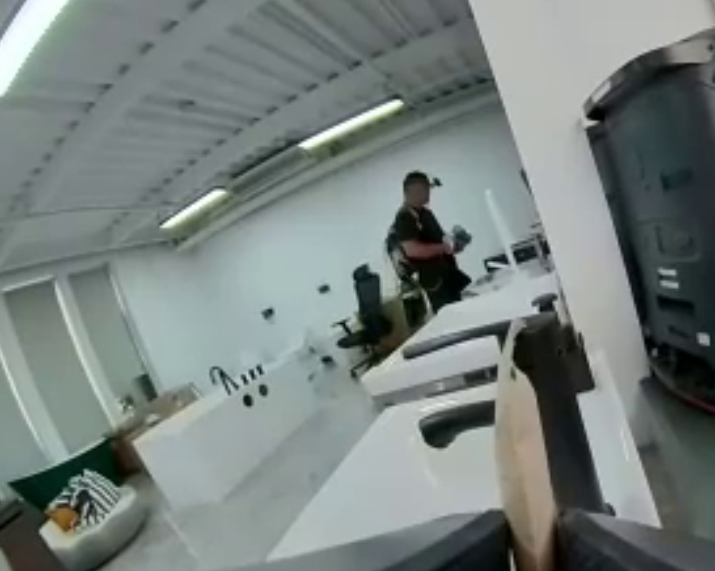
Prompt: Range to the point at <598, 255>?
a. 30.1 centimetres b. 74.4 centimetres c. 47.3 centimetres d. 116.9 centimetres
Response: d

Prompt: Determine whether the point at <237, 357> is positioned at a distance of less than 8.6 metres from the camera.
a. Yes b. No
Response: a

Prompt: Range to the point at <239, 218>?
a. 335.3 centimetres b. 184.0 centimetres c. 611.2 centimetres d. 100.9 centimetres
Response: c

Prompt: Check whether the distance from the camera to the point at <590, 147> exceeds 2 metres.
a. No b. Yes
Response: a

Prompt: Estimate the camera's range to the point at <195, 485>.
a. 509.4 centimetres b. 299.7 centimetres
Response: b

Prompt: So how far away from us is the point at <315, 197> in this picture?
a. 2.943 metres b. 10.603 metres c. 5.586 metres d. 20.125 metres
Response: c

